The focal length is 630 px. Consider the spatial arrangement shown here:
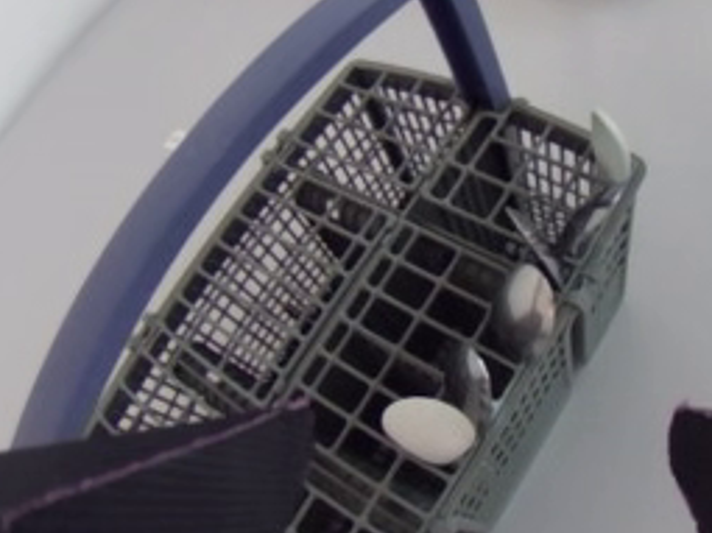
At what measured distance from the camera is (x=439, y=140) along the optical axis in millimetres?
252

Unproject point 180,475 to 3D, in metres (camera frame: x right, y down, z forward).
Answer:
(-0.022, 0.024, 0.071)

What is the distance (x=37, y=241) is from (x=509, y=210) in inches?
17.06

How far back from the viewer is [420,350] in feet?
0.728

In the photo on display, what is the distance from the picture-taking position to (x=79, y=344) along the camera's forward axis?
0.477 ft

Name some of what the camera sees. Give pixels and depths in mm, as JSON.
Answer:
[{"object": "cutlery basket", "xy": [266, 286], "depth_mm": 249}]

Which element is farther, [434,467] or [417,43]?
[417,43]

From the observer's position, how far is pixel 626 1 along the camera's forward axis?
0.411 m

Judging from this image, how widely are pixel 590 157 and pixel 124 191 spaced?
383 mm

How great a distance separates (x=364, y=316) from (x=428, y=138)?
83mm

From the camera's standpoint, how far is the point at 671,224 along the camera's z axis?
326 millimetres

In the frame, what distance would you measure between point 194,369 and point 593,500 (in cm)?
19.6

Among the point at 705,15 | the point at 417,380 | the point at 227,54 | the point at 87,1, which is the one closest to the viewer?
the point at 417,380

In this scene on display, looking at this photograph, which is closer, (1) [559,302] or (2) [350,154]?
(1) [559,302]

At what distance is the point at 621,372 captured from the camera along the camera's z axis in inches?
11.88

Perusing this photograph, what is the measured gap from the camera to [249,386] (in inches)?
9.24

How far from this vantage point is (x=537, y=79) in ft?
1.322

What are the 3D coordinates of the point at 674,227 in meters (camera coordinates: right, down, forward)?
(0.178, -0.022, 0.325)
